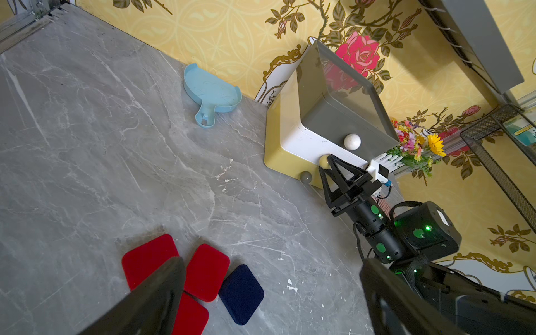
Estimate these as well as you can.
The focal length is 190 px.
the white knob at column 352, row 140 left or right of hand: right
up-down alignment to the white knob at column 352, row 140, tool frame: down: 3.3 cm
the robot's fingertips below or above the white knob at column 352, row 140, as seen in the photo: below
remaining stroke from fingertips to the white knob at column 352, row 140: 26.2 cm
